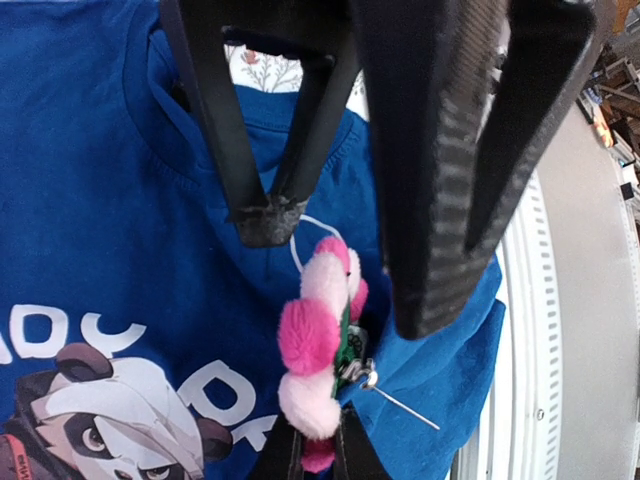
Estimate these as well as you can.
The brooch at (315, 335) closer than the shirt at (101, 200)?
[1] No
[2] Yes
2
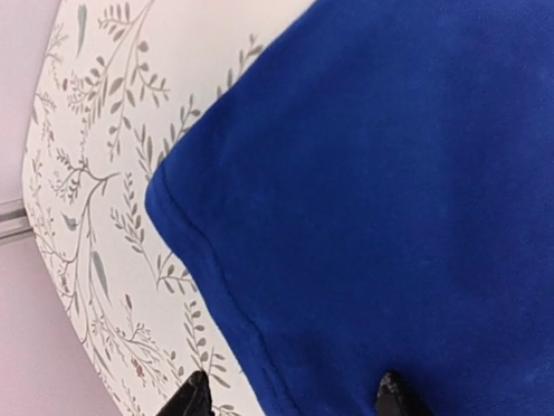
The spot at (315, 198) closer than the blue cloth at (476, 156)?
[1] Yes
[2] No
2
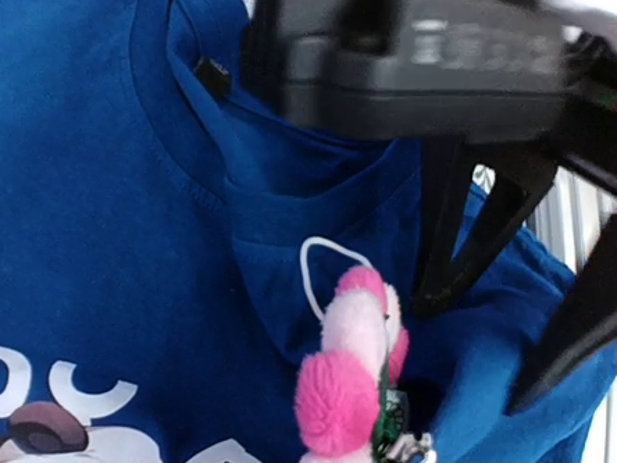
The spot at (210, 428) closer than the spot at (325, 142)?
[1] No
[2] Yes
2
